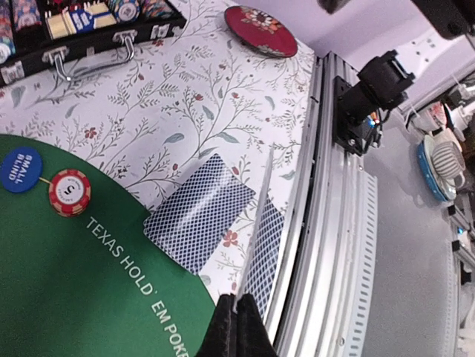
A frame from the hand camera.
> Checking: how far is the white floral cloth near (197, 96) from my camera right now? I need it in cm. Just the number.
31.3
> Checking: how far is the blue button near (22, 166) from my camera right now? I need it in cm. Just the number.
18.3
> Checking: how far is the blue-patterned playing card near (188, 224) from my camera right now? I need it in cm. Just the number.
21.6
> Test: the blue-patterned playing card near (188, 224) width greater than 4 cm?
yes
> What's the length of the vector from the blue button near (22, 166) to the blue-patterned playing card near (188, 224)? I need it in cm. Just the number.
17.4
